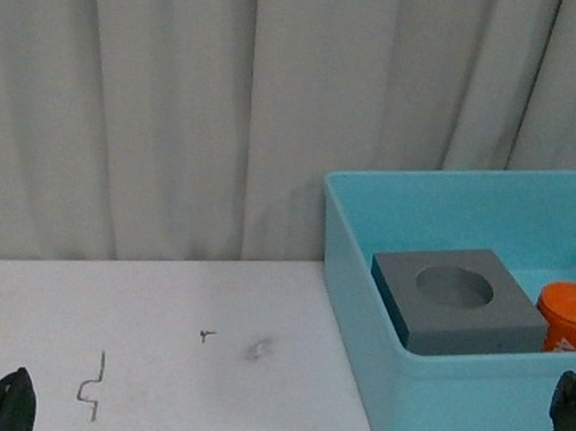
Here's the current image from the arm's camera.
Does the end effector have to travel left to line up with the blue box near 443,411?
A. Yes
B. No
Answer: B.
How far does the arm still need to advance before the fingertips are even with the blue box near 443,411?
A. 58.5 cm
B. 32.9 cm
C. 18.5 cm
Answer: C.
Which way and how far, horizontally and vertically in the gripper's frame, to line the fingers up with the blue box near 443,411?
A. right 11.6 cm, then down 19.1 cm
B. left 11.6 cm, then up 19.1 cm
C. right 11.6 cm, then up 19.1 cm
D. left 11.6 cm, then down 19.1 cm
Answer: A.
